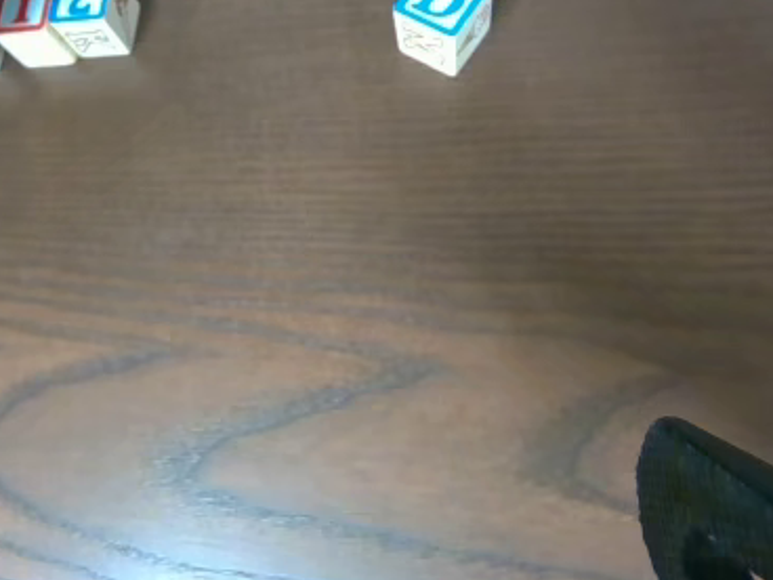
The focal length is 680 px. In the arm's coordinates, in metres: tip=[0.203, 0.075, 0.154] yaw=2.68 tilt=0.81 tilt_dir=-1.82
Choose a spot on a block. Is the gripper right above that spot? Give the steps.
Block: at (442, 9)
Spot straight below the gripper: (403, 479)
Offset right in the picture ~ 0.027 m
Offset up in the picture ~ 0.175 m
Picture right, in the arm's axes = (cos(yaw), sin(yaw)) = (cos(2.68), sin(2.68)) = (-0.895, 0.445)
Picture up, in the arm's axes = (-sin(yaw), cos(yaw)) = (-0.445, -0.895)
Move = offset right * picture right + offset up * picture up = 0.027 * (-0.895, 0.445) + 0.175 * (-0.445, -0.895) = (-0.102, -0.145) m
Goal = tip + move = (0.203, 0.075) + (-0.102, -0.145) = (0.101, -0.070) m
Length of the move = sqrt((-0.102)**2 + (-0.145)**2) = 0.177 m
Lined up (within 0.02 m)? 0.177 >= 0.02, so no
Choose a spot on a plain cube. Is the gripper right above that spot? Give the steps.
Plain cube: at (22, 32)
Spot straight below the gripper: (403, 479)
Offset right in the picture ~ -0.162 m
Offset up in the picture ~ 0.193 m
Picture right, in the arm's axes = (cos(yaw), sin(yaw)) = (cos(2.68), sin(2.68)) = (-0.895, 0.445)
Picture up, in the arm's axes = (-sin(yaw), cos(yaw)) = (-0.445, -0.895)
Move = offset right * picture right + offset up * picture up = -0.162 * (-0.895, 0.445) + 0.193 * (-0.445, -0.895) = (0.059, -0.245) m
Goal = tip + move = (0.203, 0.075) + (0.059, -0.245) = (0.262, -0.170) m
Length of the move = sqrt(0.059**2 + (-0.245)**2) = 0.252 m
Lined up (within 0.02 m)? 0.252 >= 0.02, so no
